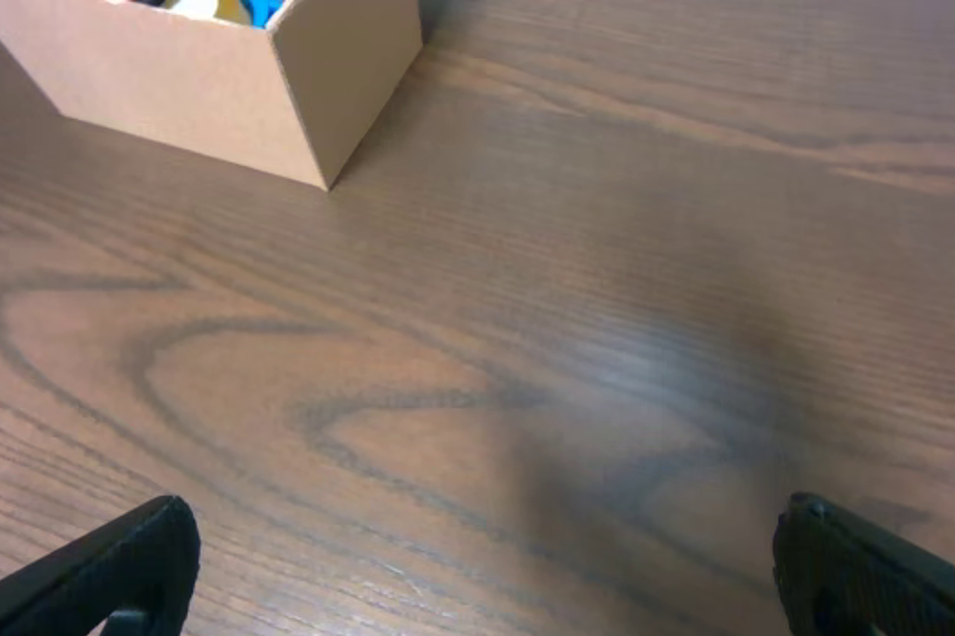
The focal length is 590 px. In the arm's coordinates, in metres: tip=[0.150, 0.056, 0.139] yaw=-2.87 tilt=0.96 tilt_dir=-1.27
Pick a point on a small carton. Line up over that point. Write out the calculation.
Small carton: at (257, 97)
Where the gripper would land: (497, 617)
Error right in the picture ≈ -0.114 m
Error up in the picture ≈ 0.218 m
Picture right, in the arm's axes = (cos(yaw), sin(yaw)) = (cos(-2.87), sin(-2.87)) = (-0.963, -0.268)
Picture up, in the arm's axes = (-sin(yaw), cos(yaw)) = (0.268, -0.963)
Move = error right · picture right + error up · picture up = -0.114 · (-0.963, -0.268) + 0.218 · (0.268, -0.963) = (0.168, -0.179) m
Target = tip + move = (0.150, 0.056) + (0.168, -0.179) = (0.318, -0.123) m
Length of the move = √(0.168² + (-0.179)²) = 0.245 m
Lined up already (within 0.02 m)? 0.245 ≥ 0.02, so no
